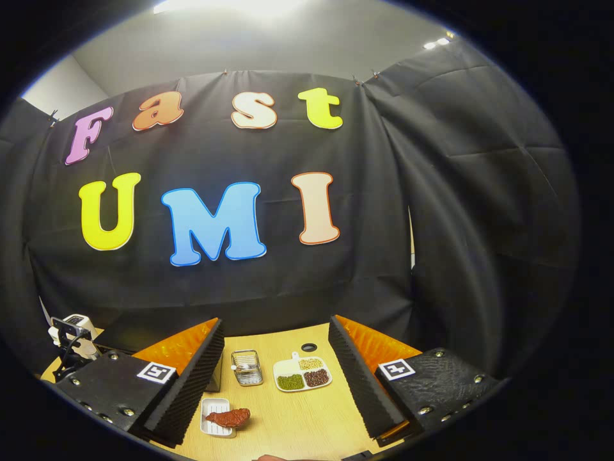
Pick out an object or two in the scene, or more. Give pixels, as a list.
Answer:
- meat [227, 417]

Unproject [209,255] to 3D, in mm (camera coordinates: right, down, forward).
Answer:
(-326, 97, 627)

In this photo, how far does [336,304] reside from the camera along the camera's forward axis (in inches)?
30.86

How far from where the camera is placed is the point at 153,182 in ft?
1.82

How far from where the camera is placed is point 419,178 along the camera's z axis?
64.9 centimetres

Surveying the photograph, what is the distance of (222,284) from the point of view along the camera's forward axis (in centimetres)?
64.1

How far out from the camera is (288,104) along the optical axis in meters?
0.73

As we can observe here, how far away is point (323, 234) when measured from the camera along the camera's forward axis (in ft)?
2.50

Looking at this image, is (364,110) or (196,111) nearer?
(196,111)

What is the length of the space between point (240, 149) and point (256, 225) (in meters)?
0.32

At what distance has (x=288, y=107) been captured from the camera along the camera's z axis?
73.1 cm

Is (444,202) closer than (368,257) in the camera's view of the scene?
Yes

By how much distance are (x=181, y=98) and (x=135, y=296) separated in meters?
0.94

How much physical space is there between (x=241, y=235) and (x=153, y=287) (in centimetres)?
39.9

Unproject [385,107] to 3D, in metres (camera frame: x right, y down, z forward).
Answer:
(0.389, -0.629, 0.726)

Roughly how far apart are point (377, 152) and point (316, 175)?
0.30 m

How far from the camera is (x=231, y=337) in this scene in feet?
2.06
